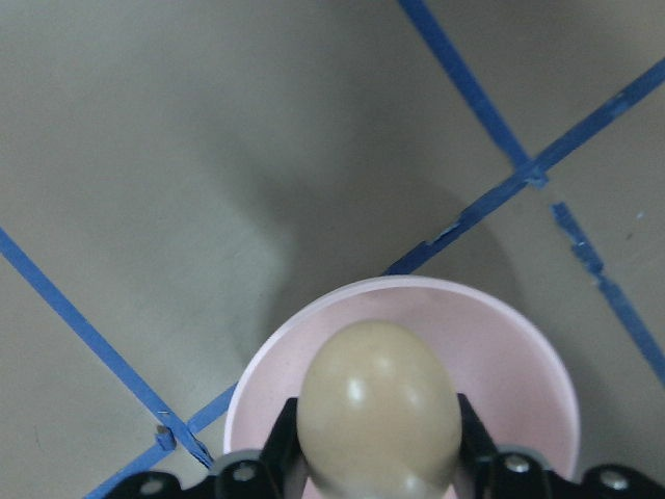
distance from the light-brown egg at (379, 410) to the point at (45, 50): 24.3 cm
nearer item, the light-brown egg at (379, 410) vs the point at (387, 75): The light-brown egg at (379, 410)
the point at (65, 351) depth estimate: 27.3 cm
